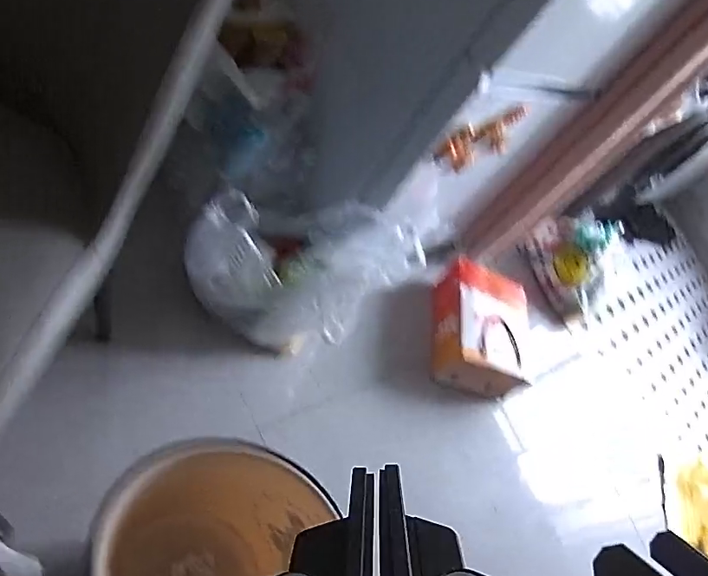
The actual distance between the point at (x=274, y=117) and the point at (x=619, y=297) is close to 137.3 cm.
The picture puts the point at (x=113, y=169) at a depth of 46.1 cm.
In this image, the depth of the point at (x=619, y=297) is roughly 169.6 cm.
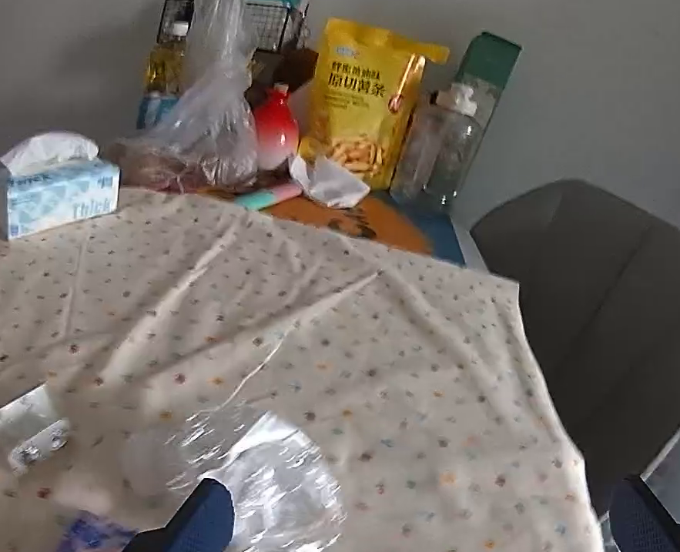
The actual distance between the point at (x=457, y=5) and the point at (x=345, y=134) is close to 40.7 cm.
The picture puts the point at (x=408, y=244) at a depth of 63.9 cm.
In this image, the depth of the point at (x=548, y=501) is roughly 26.0 cm.
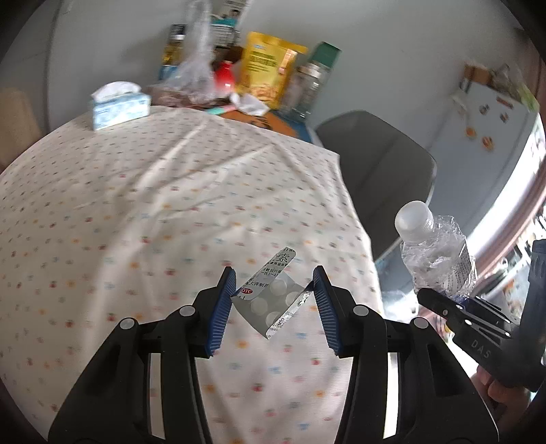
The actual distance between the point at (x=218, y=327) and the point at (x=364, y=233) is close to 29.9 cm.
The picture puts the point at (x=280, y=137) at a depth of 49.4 cm.
In this image, the depth of the point at (x=218, y=327) is roughly 7.5 cm.
